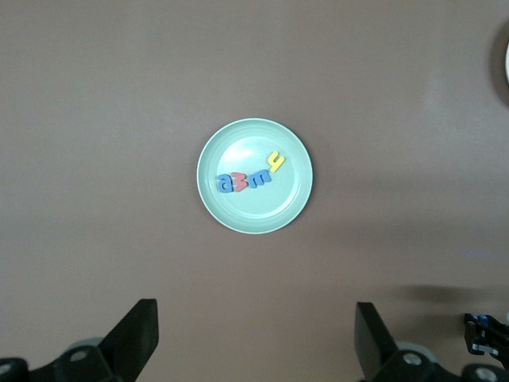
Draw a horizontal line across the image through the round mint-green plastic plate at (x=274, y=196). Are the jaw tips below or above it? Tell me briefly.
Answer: The jaw tips appear below the round mint-green plastic plate at (x=274, y=196) in the image.
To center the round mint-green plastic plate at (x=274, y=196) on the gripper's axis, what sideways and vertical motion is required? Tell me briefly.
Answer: I'd say 0.002 m to the right and 0.014 m up.
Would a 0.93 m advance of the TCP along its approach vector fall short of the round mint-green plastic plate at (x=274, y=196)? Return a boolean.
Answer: False
